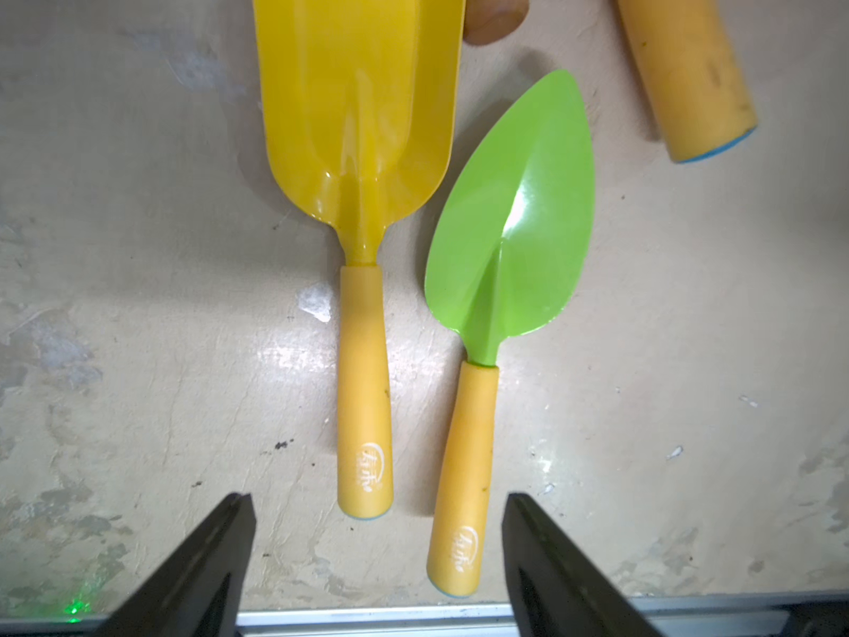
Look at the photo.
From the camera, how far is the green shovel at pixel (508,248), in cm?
14.7
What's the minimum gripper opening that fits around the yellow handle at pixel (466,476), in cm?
2.2
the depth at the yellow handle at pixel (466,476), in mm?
161
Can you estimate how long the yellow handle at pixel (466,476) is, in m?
0.099
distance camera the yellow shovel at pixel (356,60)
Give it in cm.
11.4
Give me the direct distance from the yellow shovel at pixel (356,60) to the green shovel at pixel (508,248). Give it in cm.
8.6
